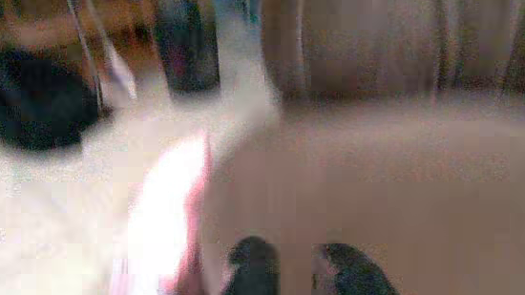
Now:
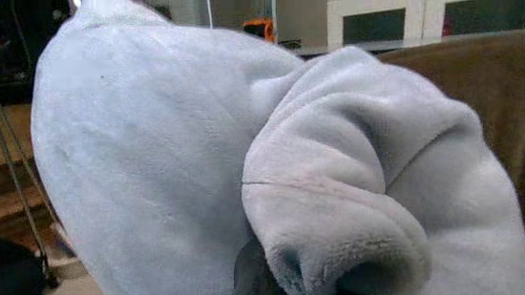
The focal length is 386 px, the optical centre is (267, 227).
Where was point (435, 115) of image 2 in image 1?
out of view
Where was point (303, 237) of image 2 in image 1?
moved
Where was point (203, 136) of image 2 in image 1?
out of view
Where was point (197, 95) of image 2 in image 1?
out of view
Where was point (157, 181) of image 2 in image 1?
out of view
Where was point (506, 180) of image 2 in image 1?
out of view
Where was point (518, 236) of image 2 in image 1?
out of view
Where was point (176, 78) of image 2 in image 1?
out of view
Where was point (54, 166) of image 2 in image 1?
out of view
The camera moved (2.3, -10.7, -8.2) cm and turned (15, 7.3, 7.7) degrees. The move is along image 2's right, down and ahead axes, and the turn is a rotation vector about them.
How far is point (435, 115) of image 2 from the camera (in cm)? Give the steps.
Match in image 1: out of view, so can't triangulate
Depth ≈ 9.6 cm
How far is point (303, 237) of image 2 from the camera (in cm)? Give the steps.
Match in image 1: it moved, so can't triangulate
Depth ≈ 6.5 cm
